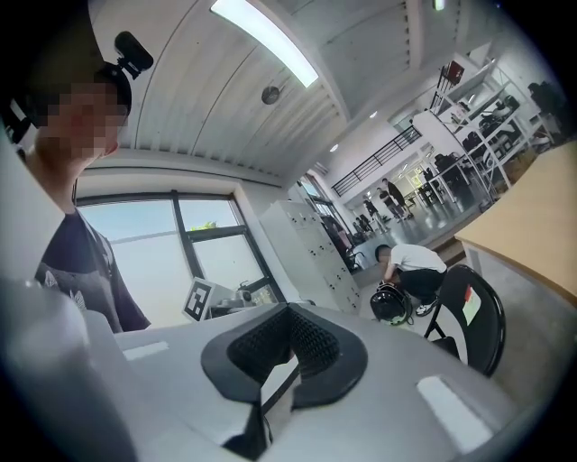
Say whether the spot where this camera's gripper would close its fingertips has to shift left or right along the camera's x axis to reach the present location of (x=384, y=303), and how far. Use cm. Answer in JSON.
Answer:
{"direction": "right", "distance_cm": 92.0}

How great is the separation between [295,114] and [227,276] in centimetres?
243.0

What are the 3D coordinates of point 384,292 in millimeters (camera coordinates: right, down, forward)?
(929, 563, 1095)

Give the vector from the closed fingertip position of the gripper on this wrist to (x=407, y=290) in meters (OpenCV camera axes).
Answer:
(1.109, 0.460, 0.855)

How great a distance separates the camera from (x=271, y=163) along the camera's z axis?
8.055ft

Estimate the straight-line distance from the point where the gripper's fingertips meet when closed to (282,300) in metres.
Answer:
1.87

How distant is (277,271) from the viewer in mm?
1793

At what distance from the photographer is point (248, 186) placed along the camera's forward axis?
2.18 meters

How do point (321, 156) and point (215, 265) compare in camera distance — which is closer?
point (215, 265)

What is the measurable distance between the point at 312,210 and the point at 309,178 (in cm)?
501.2

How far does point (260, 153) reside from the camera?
6.856 feet

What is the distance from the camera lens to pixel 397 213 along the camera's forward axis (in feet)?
14.77

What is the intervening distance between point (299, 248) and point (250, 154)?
67.56 inches

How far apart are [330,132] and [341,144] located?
5.74 m

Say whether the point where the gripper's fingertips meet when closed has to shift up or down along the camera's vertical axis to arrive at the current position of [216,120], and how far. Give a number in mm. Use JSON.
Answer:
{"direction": "up", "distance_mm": 1405}

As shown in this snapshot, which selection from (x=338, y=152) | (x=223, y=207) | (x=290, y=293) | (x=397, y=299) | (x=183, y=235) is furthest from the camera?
(x=338, y=152)

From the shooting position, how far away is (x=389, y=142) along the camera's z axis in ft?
17.16

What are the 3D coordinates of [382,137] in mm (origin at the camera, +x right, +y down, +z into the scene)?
(4898, -5009, 5340)

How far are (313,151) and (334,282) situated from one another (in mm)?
2374

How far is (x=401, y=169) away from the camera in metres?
5.64

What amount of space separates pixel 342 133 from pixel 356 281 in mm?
2807

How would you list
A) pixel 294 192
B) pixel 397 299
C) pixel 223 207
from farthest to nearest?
pixel 294 192, pixel 223 207, pixel 397 299

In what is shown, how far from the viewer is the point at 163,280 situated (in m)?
0.99

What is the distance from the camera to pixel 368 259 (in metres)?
2.81

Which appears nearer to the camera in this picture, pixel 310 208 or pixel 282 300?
pixel 282 300

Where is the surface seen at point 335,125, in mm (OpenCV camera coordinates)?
(875, -1988, 2038)

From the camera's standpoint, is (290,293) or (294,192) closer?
(290,293)
